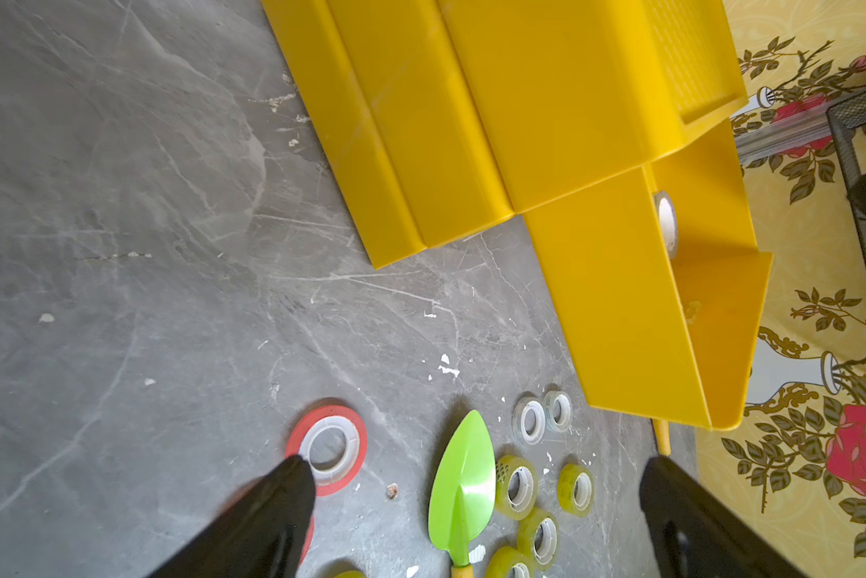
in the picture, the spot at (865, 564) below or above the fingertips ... below
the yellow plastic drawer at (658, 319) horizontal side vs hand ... right
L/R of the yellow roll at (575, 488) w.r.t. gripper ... right
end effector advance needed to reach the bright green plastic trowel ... 120 mm
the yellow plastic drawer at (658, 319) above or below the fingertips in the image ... above
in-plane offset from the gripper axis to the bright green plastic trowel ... left 9 mm, down 206 mm
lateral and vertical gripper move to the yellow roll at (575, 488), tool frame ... right 120 mm, down 297 mm
